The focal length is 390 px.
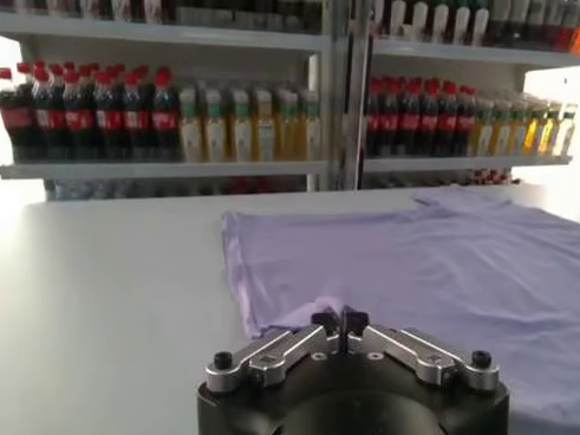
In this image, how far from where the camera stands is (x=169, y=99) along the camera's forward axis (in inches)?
43.06

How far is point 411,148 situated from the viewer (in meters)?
1.285

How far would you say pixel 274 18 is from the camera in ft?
3.641

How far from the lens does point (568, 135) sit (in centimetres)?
138.4

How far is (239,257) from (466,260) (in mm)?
279

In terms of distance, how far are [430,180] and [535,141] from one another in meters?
0.399

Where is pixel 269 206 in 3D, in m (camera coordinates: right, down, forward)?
(-0.031, -0.018, 0.631)

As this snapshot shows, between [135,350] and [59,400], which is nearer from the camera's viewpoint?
[59,400]

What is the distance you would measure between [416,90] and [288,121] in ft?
1.420

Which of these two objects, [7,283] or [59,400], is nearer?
[59,400]

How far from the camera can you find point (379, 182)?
1.472m

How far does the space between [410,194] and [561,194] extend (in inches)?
12.63

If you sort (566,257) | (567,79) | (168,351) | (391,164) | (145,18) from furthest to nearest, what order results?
(567,79), (391,164), (145,18), (566,257), (168,351)

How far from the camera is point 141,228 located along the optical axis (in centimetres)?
54.0

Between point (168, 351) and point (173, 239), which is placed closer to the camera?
point (168, 351)

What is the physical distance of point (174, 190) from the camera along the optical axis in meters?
1.348

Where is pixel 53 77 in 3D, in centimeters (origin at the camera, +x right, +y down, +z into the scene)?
(-62.4, -37.0, 107.4)

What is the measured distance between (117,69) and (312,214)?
0.932 meters

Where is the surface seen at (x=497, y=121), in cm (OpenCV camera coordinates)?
(72.4, -33.4, 130.9)

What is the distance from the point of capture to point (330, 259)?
47.0 centimetres

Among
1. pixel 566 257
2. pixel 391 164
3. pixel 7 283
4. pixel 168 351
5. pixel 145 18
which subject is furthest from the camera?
pixel 391 164

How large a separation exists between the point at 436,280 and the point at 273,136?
0.834 metres

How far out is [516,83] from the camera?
165.8 cm
